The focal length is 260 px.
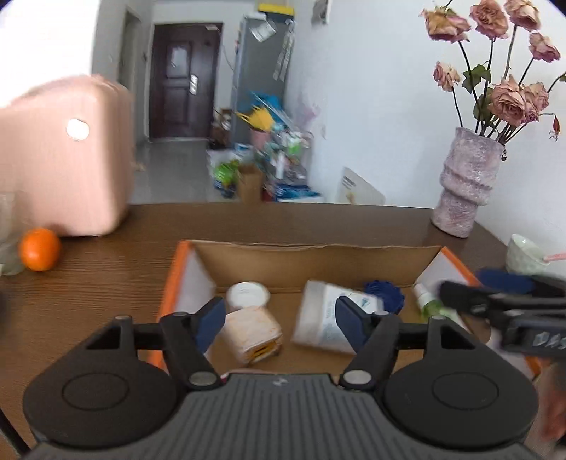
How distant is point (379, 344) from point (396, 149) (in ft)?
3.768

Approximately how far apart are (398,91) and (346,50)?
25.54 inches

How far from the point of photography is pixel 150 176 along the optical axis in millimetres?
2669

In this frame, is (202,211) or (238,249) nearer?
(238,249)

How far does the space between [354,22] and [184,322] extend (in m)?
1.778

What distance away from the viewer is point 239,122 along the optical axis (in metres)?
2.675

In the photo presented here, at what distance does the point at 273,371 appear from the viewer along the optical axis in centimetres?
21.8

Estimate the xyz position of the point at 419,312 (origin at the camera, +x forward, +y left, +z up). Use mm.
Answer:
(296, -176, -98)

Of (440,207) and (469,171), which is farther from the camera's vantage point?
(440,207)

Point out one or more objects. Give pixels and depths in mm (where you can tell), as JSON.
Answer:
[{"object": "printed label", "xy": [325, 315], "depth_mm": 228}, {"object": "small green spray bottle", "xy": [429, 300], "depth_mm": 284}, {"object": "blue ribbed cup", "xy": [385, 292]}, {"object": "open cardboard box", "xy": [311, 259], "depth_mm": 289}, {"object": "white round lid", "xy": [248, 293], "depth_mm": 273}, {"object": "pink suitcase", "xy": [63, 160], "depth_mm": 258}]

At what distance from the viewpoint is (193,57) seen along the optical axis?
3476 millimetres

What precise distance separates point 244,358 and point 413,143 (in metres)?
1.034

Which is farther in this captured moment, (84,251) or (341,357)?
(84,251)

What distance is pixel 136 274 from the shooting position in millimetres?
297

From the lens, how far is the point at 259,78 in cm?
247.9

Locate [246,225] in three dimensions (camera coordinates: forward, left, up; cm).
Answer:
(43.6, 5.8, 1.8)

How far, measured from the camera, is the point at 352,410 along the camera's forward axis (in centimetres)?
4.7

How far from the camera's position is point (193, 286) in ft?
0.765
